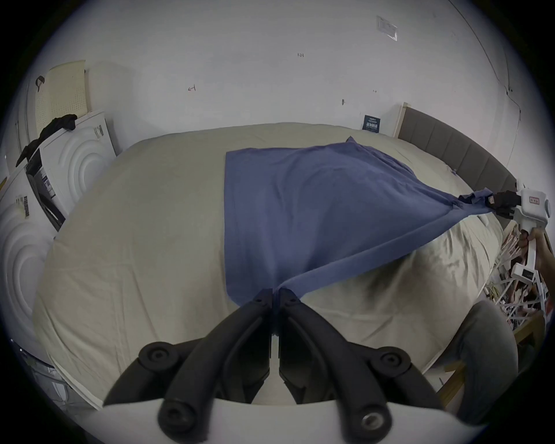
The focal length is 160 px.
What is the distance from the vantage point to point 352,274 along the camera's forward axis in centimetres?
15.9

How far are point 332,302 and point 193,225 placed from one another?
250mm

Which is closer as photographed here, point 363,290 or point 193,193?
point 363,290

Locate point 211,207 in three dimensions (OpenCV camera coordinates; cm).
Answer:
(-12.7, -3.0, 29.7)

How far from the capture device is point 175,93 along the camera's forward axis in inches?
25.23

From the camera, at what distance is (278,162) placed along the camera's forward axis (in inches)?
16.47

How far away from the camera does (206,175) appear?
0.378m

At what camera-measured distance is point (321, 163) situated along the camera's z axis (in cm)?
42.2

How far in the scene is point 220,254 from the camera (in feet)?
0.748

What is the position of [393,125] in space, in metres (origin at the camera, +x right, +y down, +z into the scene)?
(0.994, -0.838, 1.013)

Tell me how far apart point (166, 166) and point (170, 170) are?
0.158 ft

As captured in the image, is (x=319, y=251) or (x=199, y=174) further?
(x=199, y=174)

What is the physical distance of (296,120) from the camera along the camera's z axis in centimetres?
93.0

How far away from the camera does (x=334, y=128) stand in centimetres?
85.0

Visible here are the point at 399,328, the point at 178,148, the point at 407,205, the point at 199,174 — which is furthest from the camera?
the point at 178,148

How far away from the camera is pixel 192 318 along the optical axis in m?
0.159

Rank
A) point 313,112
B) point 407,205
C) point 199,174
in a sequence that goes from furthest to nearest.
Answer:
point 313,112 > point 199,174 > point 407,205

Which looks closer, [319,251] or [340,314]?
[340,314]

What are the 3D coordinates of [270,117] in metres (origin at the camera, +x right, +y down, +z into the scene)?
(-0.047, -0.655, 0.889)

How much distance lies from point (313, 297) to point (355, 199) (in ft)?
0.726

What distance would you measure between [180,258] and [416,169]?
0.880 m

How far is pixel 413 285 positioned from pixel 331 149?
46.8 cm

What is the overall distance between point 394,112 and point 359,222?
1.410 meters
